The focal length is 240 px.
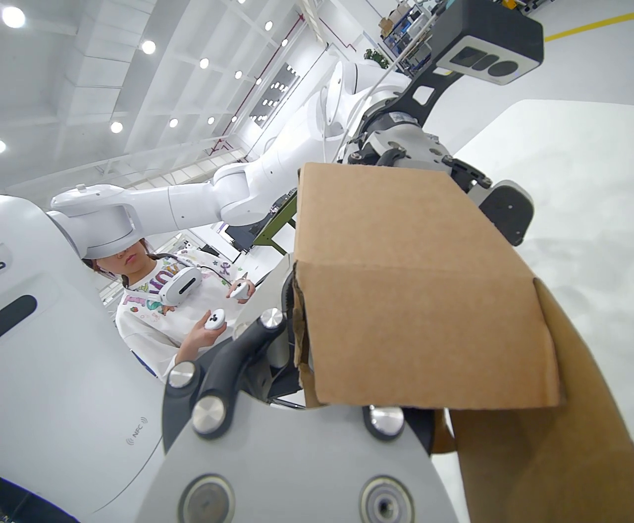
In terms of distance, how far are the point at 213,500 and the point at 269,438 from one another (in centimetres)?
1.6

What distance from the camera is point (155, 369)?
711 mm

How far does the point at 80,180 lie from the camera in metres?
4.255

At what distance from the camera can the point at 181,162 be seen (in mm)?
6082

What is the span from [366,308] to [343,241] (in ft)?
0.090

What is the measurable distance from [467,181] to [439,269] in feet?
0.481

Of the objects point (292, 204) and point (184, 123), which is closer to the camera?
point (292, 204)

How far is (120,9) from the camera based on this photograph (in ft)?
9.716

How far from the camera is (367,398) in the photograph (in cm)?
5.8

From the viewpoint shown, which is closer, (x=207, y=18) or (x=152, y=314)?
(x=152, y=314)

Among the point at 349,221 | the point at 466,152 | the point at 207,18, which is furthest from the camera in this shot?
the point at 207,18

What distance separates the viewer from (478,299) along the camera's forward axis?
0.073 meters

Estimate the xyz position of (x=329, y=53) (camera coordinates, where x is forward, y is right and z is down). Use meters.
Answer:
(4.980, 0.359, -4.257)

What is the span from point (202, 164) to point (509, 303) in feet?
24.299

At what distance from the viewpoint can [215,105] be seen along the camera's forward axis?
5784 millimetres

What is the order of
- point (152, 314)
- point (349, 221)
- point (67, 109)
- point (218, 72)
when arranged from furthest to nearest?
point (218, 72) → point (67, 109) → point (152, 314) → point (349, 221)

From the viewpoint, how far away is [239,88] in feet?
19.410

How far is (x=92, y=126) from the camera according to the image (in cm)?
390.6

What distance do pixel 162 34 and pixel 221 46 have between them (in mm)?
1232

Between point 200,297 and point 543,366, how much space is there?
890 millimetres

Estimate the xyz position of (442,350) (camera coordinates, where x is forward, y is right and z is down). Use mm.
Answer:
(65, 37, 29)

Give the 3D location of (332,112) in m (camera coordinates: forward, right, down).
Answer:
(0.290, 0.024, -0.170)

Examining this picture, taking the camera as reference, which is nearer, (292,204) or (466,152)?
(466,152)
